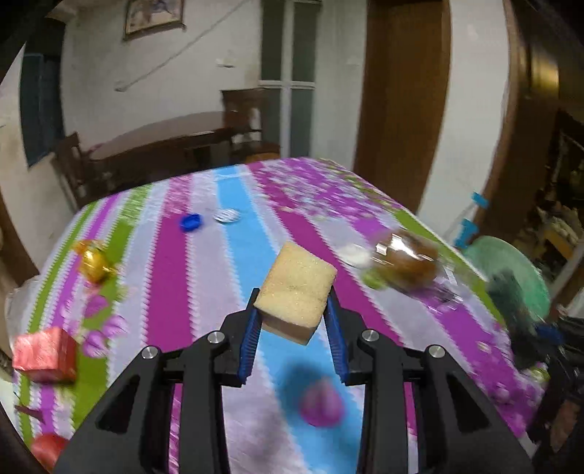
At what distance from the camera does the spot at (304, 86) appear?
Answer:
Roughly 2.01 metres.
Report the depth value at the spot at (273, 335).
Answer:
The camera is 0.20 metres from the spot at (273, 335).
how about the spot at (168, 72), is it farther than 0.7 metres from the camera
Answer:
yes
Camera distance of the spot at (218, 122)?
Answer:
Its depth is about 1.18 metres.
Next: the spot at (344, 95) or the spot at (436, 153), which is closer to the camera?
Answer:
That would be the spot at (436, 153).
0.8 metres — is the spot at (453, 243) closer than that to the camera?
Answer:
no
